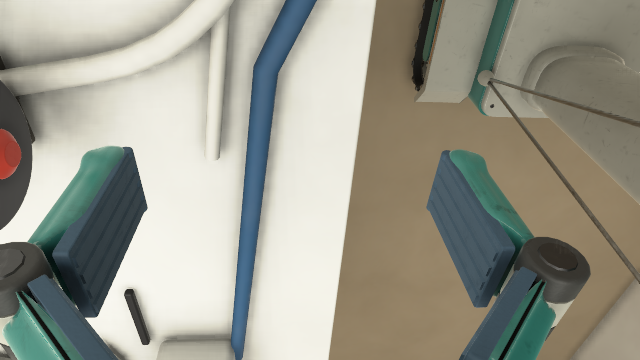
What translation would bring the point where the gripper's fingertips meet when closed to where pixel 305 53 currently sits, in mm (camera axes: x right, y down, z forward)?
(2, -60, 60)

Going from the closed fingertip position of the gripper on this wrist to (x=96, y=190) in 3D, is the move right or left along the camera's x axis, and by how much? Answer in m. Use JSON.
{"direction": "left", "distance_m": 0.049}

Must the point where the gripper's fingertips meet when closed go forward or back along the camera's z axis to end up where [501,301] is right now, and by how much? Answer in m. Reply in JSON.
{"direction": "back", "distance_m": 0.050}

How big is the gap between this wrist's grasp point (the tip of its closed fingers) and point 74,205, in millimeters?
63

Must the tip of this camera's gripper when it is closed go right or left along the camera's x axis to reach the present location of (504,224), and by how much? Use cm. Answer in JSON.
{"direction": "right", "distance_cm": 5.7}

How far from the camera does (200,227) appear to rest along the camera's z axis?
259mm

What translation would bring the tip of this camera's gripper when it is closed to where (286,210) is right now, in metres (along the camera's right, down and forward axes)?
(-0.012, 0.020, 0.119)

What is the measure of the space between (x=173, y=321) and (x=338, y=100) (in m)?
0.22

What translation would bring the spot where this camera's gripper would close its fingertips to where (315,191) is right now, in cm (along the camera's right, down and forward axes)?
(0.7, 0.8, 11.2)

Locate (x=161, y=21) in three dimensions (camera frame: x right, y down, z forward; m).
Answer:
(-0.071, -0.071, 0.183)

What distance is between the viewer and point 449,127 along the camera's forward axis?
43.19 inches

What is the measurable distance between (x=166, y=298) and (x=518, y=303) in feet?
0.89

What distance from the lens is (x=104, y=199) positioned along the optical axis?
0.11 metres

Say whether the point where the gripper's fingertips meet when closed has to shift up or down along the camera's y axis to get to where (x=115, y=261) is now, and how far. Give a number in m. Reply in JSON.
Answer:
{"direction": "down", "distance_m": 0.023}

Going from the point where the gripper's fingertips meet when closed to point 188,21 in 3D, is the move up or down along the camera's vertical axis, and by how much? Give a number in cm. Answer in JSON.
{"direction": "up", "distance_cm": 6.5}

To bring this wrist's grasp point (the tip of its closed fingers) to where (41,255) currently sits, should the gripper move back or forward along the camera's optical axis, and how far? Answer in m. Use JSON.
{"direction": "back", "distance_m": 0.048}

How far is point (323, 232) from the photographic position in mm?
269

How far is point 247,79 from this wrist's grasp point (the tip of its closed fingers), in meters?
0.09

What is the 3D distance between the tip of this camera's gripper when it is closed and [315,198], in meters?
0.12

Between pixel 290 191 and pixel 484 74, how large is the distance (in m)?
0.64
